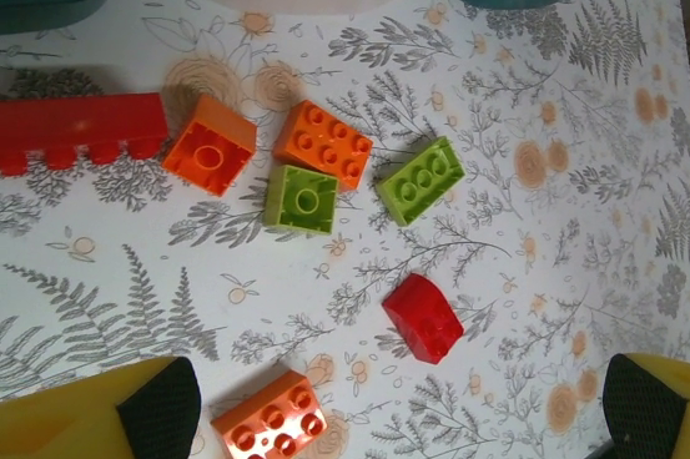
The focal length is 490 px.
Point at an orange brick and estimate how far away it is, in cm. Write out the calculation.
Position in the image: (271, 428)
Edges: (252, 396), (292, 456)
Size in pixels = √((292 − 252)² + (456 − 396)²) = 72 px
Actual size ≈ 3.5 cm
Depth = focal length × actual size ÷ size in pixels = 490 × 3.5 ÷ 72 = 23.8 cm
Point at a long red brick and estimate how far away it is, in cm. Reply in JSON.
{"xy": [75, 127], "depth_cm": 18.7}
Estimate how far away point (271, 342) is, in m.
0.26
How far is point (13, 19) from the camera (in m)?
0.18
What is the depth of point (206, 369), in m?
0.24
